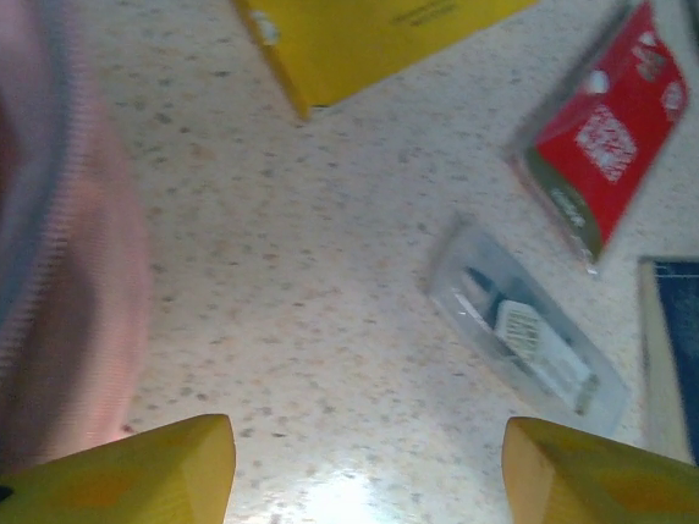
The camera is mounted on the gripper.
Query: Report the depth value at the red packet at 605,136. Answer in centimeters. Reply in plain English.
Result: From where the picture was taken, the red packet at 605,136 is about 26.2 centimeters away.
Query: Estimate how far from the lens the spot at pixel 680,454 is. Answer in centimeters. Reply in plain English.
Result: The distance from the camera to the spot at pixel 680,454 is 26.1 centimeters.
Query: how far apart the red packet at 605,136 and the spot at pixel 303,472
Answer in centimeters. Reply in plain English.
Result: As the crow flies, the red packet at 605,136 to the spot at pixel 303,472 is 23.5 centimeters.
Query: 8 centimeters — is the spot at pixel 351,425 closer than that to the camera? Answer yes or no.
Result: No.
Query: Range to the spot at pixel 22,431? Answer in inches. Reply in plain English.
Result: The spot at pixel 22,431 is at a depth of 5.3 inches.
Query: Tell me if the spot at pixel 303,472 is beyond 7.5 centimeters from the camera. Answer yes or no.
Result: Yes.
